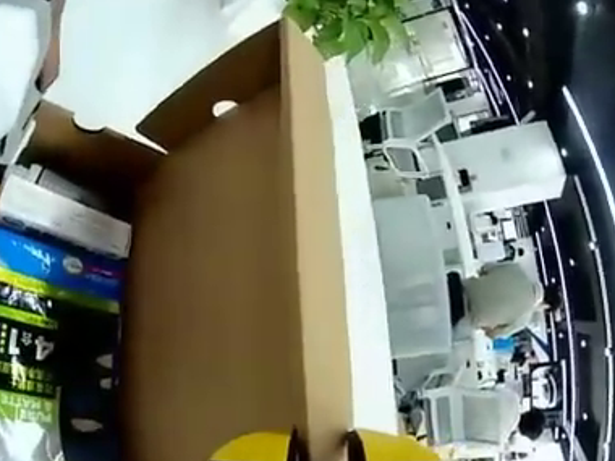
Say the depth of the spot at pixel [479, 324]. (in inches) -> The spot at pixel [479, 324] sits about 77.5 in away.
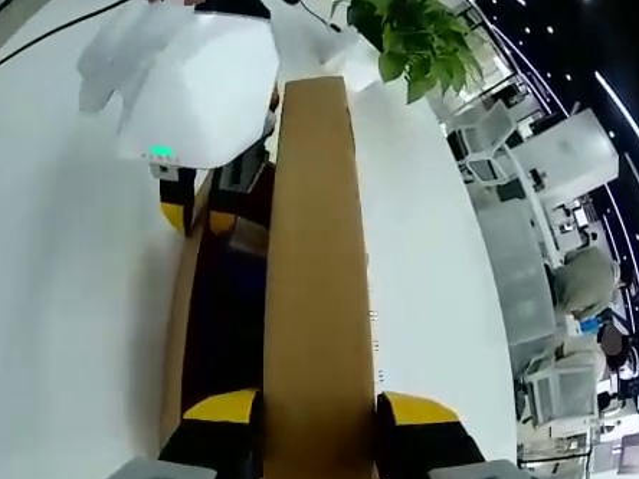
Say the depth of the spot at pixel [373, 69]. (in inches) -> The spot at pixel [373, 69] sits about 23.4 in away.
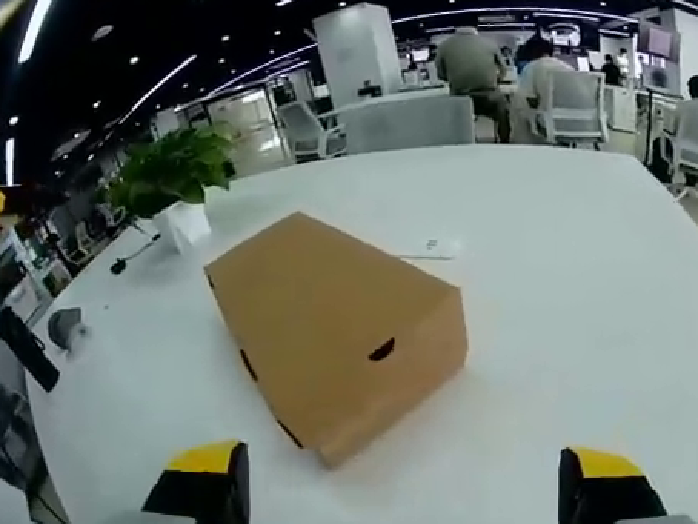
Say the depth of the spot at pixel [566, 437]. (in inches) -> The spot at pixel [566, 437] sits about 8.0 in away.
